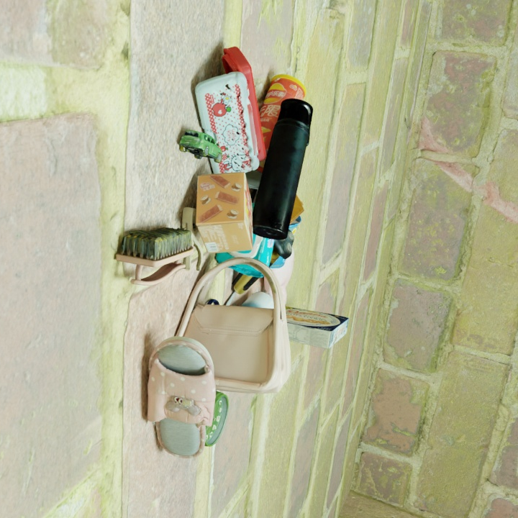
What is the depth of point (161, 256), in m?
0.907
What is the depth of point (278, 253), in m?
1.244
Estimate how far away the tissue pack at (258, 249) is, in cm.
120.3
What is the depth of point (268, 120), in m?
1.190
